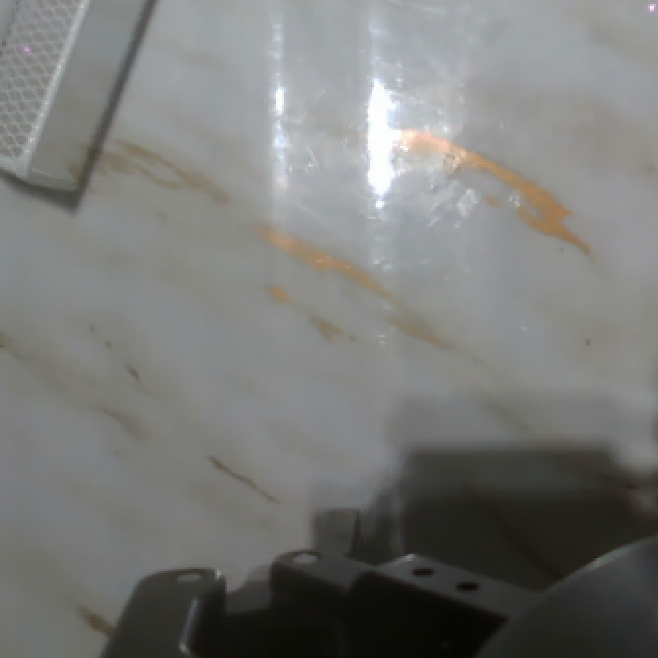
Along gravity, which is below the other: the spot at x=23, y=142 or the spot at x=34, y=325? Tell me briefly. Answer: The spot at x=34, y=325 is lower.
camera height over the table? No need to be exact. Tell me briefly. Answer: The camera is at 43 centimeters.
